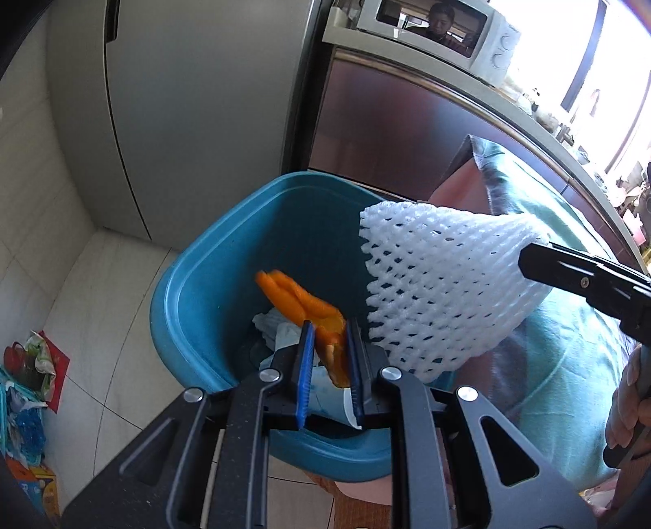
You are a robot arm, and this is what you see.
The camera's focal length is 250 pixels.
Is the point at [529, 193] or is the point at [357, 148] the farther one from the camera? the point at [357, 148]
is the camera less than 0.2 m away from the point at [197, 103] no
Can you tell me whether the point at [127, 147] or the point at [392, 65] is closer to the camera? the point at [392, 65]
Please tell me whether the point at [453, 356] or the point at [363, 159] is farther from the camera. the point at [363, 159]
